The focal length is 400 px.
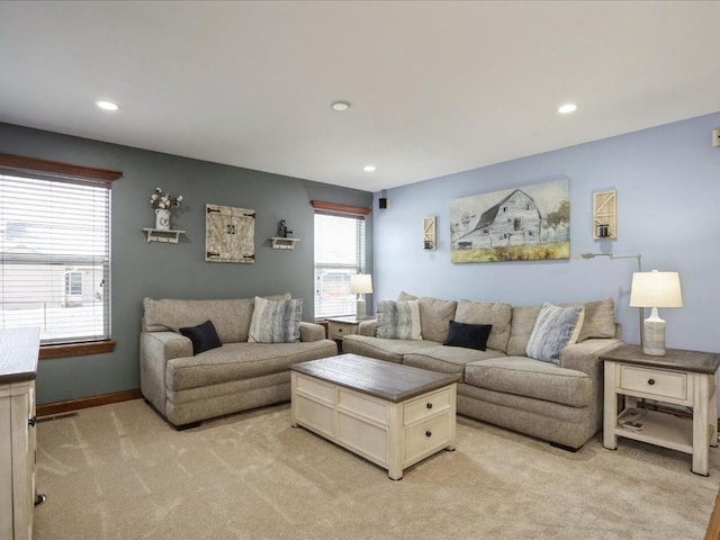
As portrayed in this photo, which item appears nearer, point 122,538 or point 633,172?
point 122,538

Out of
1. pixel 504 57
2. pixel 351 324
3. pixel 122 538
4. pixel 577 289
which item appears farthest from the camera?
pixel 351 324

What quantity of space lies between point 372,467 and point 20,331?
2286mm

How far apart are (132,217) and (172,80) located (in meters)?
1.85

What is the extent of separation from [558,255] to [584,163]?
2.94ft

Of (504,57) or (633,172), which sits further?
(633,172)

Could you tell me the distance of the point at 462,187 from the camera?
477cm

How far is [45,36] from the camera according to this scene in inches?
81.2

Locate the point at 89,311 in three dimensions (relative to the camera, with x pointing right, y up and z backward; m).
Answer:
(-2.54, -0.39, -3.71)

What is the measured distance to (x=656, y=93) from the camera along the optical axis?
272cm

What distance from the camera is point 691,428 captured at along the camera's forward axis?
109 inches

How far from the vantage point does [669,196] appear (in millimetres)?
3252

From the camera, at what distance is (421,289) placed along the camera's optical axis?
5.23 meters

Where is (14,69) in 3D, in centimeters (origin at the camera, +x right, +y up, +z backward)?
(-209, 121, -239)

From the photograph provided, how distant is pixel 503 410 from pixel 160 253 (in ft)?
11.6

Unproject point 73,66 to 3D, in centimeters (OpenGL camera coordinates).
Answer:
(-171, 121, -236)

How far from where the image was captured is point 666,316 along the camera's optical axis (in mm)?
3258

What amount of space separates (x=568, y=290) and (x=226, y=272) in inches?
142

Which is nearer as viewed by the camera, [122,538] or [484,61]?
[122,538]

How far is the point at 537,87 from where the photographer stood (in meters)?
2.62

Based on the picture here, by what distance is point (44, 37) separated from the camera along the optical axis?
6.79 feet

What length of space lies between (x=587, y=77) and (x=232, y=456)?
132 inches

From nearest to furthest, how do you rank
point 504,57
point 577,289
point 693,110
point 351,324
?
point 504,57
point 693,110
point 577,289
point 351,324
